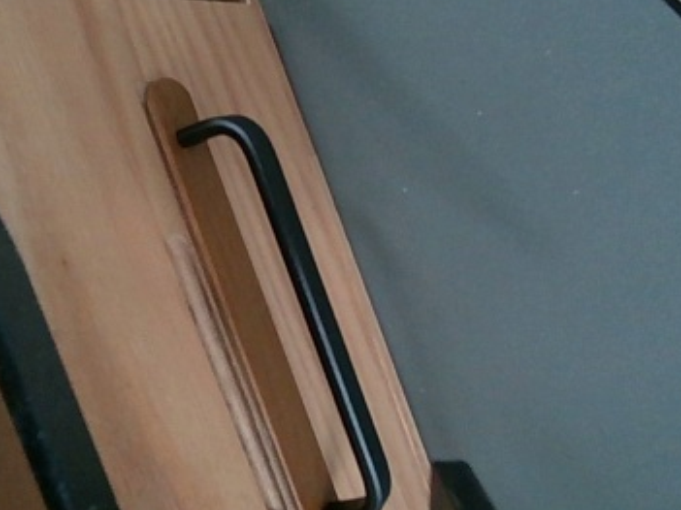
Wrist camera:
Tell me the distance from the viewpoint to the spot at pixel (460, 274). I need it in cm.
Somewhere near 38.9 cm.
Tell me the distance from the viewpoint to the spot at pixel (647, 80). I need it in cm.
Somewhere near 33.9 cm.
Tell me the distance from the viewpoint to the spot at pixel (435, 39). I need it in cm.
Somewhere near 36.1 cm.
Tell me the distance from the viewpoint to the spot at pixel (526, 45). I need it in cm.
Somewhere near 35.0 cm.
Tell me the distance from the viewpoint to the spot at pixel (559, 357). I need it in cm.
Somewhere near 38.6 cm.
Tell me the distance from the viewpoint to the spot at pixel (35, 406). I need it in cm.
Somewhere near 13.0 cm.
